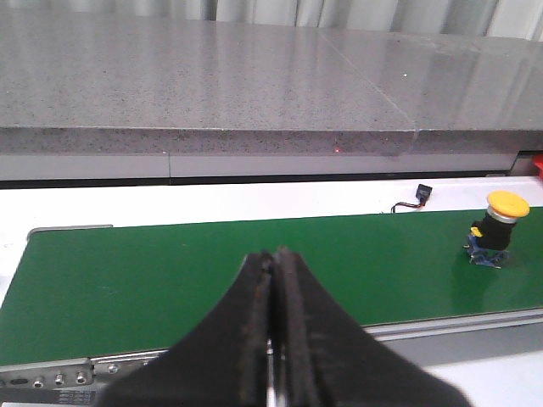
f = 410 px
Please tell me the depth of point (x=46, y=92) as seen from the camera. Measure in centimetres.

around 62.2 cm

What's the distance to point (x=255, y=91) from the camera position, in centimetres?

around 71.8 cm

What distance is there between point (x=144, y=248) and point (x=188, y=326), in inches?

around 4.2 in

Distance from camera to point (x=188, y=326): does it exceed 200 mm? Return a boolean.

true

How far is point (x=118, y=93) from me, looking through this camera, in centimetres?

around 64.9 cm

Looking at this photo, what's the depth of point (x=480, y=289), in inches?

around 15.8 in

